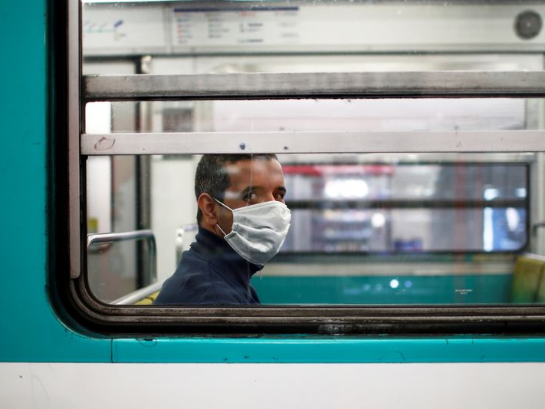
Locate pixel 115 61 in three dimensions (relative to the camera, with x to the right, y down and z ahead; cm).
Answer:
(-118, -107, 351)

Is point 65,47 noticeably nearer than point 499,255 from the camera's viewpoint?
Yes

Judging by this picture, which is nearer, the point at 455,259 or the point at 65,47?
the point at 65,47

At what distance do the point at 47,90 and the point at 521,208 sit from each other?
3485mm

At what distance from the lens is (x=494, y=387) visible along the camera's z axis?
1.25 meters

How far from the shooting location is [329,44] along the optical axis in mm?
3403

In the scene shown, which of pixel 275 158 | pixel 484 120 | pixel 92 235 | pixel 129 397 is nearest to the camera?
pixel 129 397

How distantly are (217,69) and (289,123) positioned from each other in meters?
0.68

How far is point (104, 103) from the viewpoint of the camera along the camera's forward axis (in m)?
1.35

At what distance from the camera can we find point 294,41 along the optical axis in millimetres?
3399

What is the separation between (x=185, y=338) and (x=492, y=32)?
3222 mm

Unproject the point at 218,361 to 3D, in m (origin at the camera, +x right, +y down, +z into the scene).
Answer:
(-0.14, 0.41, 1.24)

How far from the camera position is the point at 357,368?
1241 mm

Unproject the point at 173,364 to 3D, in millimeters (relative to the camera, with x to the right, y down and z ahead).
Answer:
(-261, 423, 1237)

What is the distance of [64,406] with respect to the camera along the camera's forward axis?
124 cm

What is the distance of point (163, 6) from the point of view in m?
3.41

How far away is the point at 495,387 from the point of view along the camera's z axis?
125 cm

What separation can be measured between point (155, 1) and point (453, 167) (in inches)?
101

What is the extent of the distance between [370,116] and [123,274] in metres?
2.23

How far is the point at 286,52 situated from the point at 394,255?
5.67ft

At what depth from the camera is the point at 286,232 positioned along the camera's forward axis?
1604 millimetres

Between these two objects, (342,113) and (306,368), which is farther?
(342,113)

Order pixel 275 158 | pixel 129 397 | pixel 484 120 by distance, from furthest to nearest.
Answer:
pixel 484 120 → pixel 275 158 → pixel 129 397
